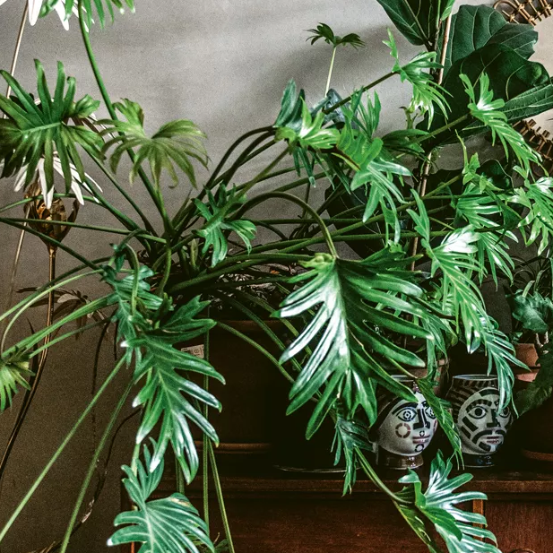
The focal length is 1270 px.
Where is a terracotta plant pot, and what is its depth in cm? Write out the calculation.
Position in the image: (245, 390)
Endpoints: (238, 320), (253, 454)
Size in the image = √((253 − 238)² + (454 − 320)²) = 135 px
True size ≈ 23.4 cm
Depth = focal length × true size / size in the image = 1270 × 23.4 / 135 = 220.1 cm
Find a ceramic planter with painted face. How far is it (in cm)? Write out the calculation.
Position in the image: (479, 417)
Endpoints: (472, 375), (486, 466)
Size in the image = √((486 − 472)² + (466 − 375)²) = 92 px
True size ≈ 16.3 cm
Depth = focal length × true size / size in the image = 1270 × 16.3 / 92 = 225.0 cm
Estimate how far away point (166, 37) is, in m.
2.558
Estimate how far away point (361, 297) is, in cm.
173.3
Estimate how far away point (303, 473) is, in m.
2.162
